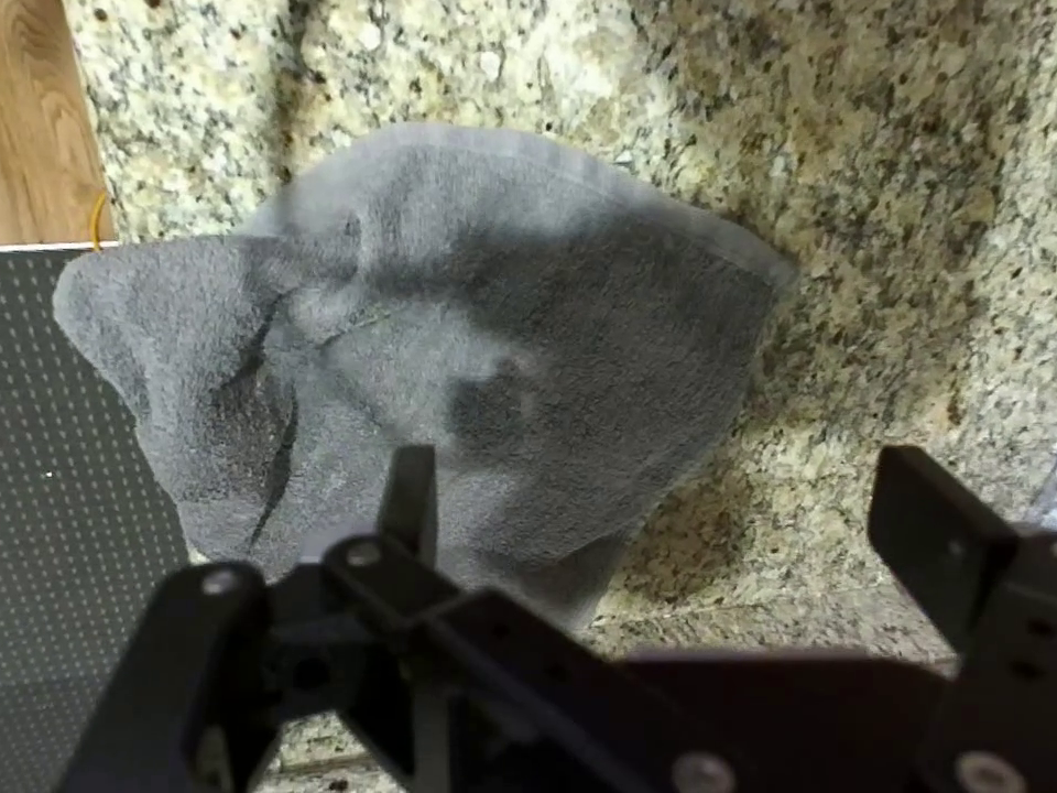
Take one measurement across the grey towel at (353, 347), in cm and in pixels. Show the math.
Physical size ≈ 35.7 cm
Opposite edges: (53, 296), (739, 413)
Size in the image = √((739 − 53)² + (413 − 296)²) = 696 px
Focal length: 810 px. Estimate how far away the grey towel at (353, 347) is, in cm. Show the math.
Distance from the camera = focal length × physical size / size in the image = 810 × 35.7 / 696 = 41.5 cm
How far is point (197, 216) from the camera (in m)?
0.382
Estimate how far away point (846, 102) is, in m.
0.424
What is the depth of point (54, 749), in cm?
176.6
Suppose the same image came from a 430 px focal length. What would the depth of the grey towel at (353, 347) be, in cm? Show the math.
Distance from the camera = focal length × physical size / size in the image = 430 × 35.7 / 696 = 22.1 cm
